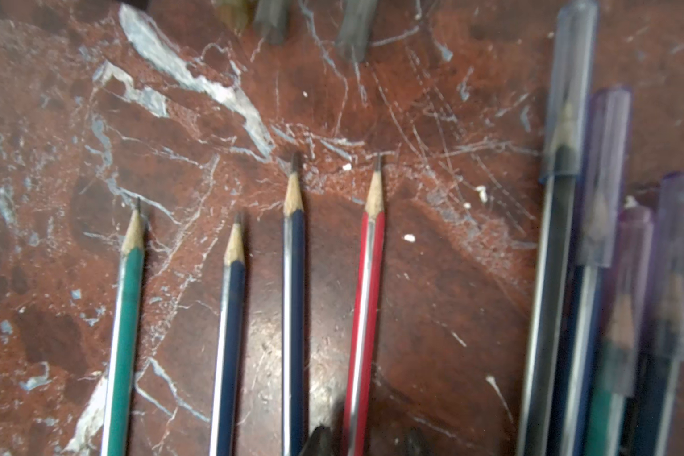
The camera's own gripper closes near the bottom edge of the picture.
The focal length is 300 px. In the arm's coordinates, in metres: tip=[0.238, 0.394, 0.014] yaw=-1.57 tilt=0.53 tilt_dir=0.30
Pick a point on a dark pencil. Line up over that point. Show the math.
Dark pencil: at (227, 367)
Spot straight below the gripper: (369, 437)
Offset right in the image ~ -0.049 m
Offset up in the image ~ 0.019 m
Image right, in the arm's axes = (cos(yaw), sin(yaw)) = (cos(-1.57), sin(-1.57)) = (0.001, -1.000)
Image up, in the arm's axes = (-sin(yaw), cos(yaw)) = (1.000, 0.001)
Move = offset right * image right + offset up * image up = -0.049 * (0.001, -1.000) + 0.019 * (1.000, 0.001) = (0.019, 0.049) m
Goal = tip + move = (0.238, 0.394) + (0.019, 0.049) = (0.257, 0.443) m
Length of the move = sqrt(0.019**2 + 0.049**2) = 0.053 m
Lined up already (within 0.02 m)? 0.053 >= 0.02, so no
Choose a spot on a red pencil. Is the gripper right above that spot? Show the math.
Red pencil: at (373, 218)
Spot straight below the gripper: (369, 437)
Offset right in the image ~ 0.001 m
Offset up in the image ~ 0.065 m
Image right, in the arm's axes = (cos(yaw), sin(yaw)) = (cos(-1.57), sin(-1.57)) = (0.001, -1.000)
Image up, in the arm's axes = (-sin(yaw), cos(yaw)) = (1.000, 0.001)
Move = offset right * image right + offset up * image up = 0.001 * (0.001, -1.000) + 0.065 * (1.000, 0.001) = (0.065, -0.001) m
Goal = tip + move = (0.238, 0.394) + (0.065, -0.001) = (0.303, 0.393) m
Length of the move = sqrt(0.065**2 + (-0.001)**2) = 0.065 m
Lined up (within 0.02 m)? 0.065 >= 0.02, so no
